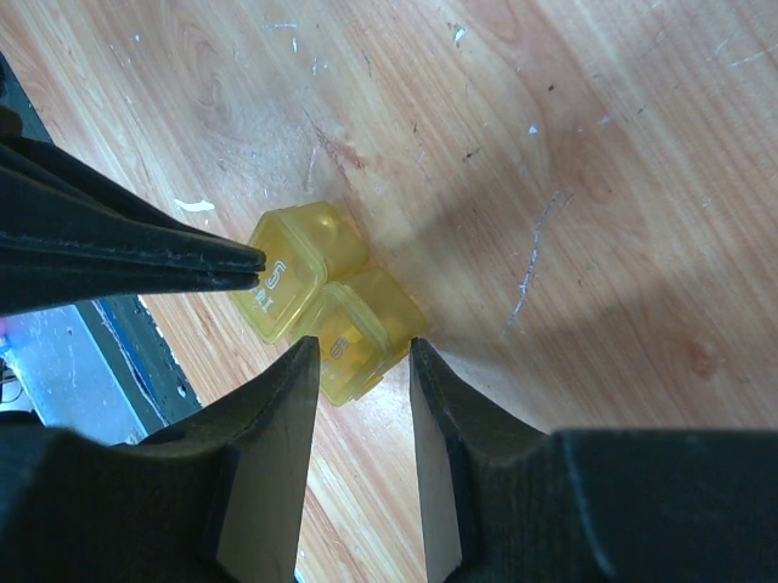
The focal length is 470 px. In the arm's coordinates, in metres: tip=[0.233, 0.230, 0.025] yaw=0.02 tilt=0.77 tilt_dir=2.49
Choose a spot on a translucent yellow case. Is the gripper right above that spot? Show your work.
Translucent yellow case: at (309, 243)
Spot straight below the gripper: (364, 350)
Error right in the picture ≈ -0.016 m
Error up in the picture ≈ 0.033 m
Picture right, in the arm's axes = (cos(yaw), sin(yaw)) = (cos(0.02), sin(0.02)) = (1.000, 0.020)
Picture up, in the arm's axes = (-sin(yaw), cos(yaw)) = (-0.020, 1.000)
Move = error right · picture right + error up · picture up = -0.016 · (1.000, 0.020) + 0.033 · (-0.020, 1.000) = (-0.017, 0.033) m
New position = tip + move = (0.233, 0.230) + (-0.017, 0.033) = (0.216, 0.263) m
Distance to move = √((-0.017)² + 0.033²) = 0.037 m
Lined up (within 0.02 m)? 0.037 ≥ 0.02, so no
